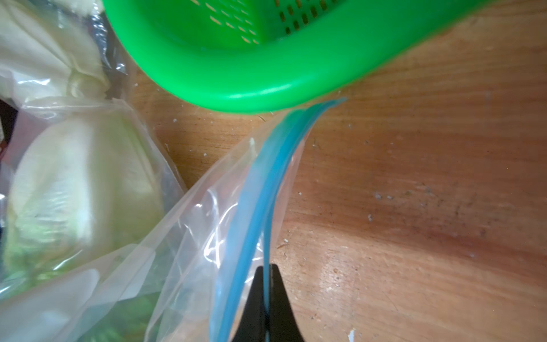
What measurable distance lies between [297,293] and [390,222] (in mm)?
84

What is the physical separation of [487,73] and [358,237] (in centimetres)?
11.0

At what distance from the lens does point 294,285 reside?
14.8cm

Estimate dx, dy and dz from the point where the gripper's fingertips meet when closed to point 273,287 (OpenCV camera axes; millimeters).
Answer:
(2, -5, -18)

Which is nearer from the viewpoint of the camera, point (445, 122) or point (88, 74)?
point (445, 122)

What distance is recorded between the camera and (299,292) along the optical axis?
147 mm

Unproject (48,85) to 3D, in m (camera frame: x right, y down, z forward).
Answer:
(-0.176, -0.061, 0.153)

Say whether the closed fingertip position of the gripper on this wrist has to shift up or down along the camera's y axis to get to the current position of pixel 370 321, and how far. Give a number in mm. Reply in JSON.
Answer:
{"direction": "down", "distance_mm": 46}

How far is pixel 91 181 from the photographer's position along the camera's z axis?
13.0 cm

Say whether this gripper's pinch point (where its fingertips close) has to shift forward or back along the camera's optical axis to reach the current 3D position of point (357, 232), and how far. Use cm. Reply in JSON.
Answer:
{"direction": "forward", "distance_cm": 3.4}

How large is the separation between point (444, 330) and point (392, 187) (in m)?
0.083

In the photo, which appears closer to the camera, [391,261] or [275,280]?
[275,280]

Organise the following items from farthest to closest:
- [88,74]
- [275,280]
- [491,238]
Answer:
1. [88,74]
2. [491,238]
3. [275,280]

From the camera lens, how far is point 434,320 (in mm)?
115

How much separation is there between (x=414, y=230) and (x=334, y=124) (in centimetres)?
7.9

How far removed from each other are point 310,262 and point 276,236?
31mm

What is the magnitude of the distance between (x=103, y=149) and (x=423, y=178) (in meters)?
0.219

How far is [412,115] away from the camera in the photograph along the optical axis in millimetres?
115

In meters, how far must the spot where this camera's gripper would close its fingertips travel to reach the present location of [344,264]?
0.067

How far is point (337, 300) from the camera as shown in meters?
0.136

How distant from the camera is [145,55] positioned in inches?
2.41

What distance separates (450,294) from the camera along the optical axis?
0.112 m

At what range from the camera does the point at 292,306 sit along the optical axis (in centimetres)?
14.9

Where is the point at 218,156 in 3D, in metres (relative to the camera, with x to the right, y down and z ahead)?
(-0.043, -0.009, 0.167)

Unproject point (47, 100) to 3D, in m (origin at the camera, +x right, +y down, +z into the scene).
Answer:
(-0.176, -0.049, 0.152)

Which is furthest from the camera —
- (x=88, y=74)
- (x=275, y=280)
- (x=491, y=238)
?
(x=88, y=74)

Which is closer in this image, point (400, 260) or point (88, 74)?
point (400, 260)
